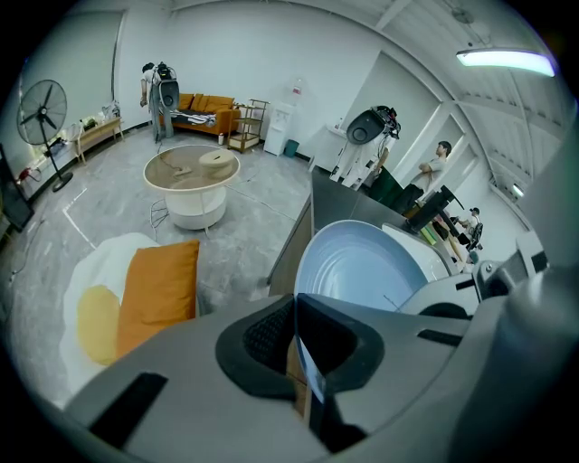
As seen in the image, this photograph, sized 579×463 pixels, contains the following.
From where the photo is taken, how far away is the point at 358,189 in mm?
2330

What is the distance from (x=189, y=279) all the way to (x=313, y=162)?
2210 mm

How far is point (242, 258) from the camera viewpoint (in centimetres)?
85.9

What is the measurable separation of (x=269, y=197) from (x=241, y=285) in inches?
35.27

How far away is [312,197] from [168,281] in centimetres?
48.5

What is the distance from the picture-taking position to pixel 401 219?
380mm

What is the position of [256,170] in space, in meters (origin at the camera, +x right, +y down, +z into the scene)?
(-0.429, -0.727, 1.611)

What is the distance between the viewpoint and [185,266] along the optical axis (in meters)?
0.381

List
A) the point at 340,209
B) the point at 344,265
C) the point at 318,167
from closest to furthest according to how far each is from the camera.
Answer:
1. the point at 344,265
2. the point at 340,209
3. the point at 318,167

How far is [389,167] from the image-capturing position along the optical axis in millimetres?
2368

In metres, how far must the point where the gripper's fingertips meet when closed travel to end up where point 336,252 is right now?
0.067

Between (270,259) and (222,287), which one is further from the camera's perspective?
(270,259)

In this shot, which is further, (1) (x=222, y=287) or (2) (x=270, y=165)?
(2) (x=270, y=165)

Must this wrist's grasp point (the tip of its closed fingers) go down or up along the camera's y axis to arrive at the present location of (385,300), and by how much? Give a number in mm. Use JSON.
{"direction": "down", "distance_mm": 44}

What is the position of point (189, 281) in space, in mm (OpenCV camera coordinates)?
(-324, 172, 362)

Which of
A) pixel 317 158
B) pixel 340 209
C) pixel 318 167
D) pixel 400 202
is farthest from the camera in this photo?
pixel 318 167

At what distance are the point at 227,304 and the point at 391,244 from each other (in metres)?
0.793

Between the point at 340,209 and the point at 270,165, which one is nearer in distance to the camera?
the point at 340,209

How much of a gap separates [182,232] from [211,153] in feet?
1.869

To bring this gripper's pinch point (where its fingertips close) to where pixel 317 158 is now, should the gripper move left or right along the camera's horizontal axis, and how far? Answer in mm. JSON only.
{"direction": "right", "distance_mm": 410}

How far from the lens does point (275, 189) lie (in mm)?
1481

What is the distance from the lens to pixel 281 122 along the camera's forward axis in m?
1.743

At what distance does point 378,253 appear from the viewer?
6.62 inches

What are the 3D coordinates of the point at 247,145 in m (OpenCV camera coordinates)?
(-0.651, -1.254, 1.820)

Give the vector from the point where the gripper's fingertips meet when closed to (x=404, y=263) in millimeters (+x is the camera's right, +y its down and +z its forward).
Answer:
(156, -2, 49)

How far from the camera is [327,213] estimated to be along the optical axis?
9.24 inches

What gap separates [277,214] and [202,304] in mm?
900
